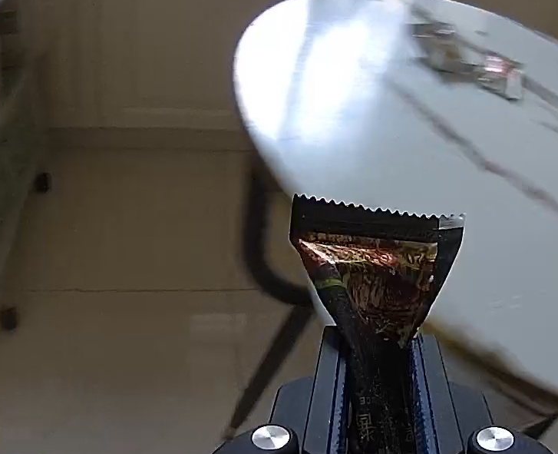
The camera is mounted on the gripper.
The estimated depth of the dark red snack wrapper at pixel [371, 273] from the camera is 12.4 cm.
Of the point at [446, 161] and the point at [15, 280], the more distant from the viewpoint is the point at [15, 280].
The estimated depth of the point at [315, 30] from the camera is 41.2 cm.
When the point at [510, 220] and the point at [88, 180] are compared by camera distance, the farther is the point at [88, 180].
